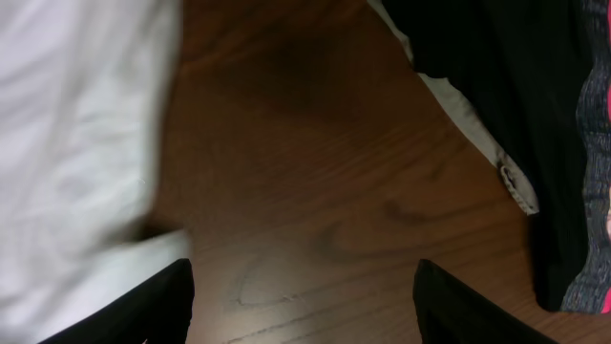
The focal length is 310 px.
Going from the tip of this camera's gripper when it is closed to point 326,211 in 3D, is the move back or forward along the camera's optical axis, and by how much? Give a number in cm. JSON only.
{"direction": "forward", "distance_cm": 19.9}

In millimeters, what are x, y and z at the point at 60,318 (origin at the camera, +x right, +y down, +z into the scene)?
(-218, 133, 277)

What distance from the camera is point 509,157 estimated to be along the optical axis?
0.916 ft

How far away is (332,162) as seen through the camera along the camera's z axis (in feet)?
0.973

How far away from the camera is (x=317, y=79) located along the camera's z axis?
299mm

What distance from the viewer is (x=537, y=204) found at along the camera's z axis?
27.4cm

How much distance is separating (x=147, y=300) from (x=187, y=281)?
0.92 inches

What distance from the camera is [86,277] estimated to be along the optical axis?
0.916 feet

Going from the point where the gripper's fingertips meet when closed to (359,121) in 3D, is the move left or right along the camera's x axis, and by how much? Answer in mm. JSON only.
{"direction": "right", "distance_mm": 55}

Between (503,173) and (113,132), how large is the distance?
370mm

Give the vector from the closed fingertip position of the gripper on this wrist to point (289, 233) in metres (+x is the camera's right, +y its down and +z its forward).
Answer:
(-0.012, 0.024, 0.197)

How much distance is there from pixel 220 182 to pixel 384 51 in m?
0.203

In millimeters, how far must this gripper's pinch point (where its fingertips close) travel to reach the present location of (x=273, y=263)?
203

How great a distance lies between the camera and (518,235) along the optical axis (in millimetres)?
303

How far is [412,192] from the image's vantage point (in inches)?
11.78

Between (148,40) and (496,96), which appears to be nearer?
(496,96)

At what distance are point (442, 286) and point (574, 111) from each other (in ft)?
0.960

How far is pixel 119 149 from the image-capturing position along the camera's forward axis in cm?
28.6

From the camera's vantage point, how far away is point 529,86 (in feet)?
0.823

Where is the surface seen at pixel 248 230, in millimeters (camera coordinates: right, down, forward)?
(-50, 56, 290)

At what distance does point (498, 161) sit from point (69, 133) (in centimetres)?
40.7

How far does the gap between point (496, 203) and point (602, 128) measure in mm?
106

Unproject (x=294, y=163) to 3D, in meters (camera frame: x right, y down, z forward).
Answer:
(-0.008, -0.006, 0.295)

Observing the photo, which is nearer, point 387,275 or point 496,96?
point 496,96
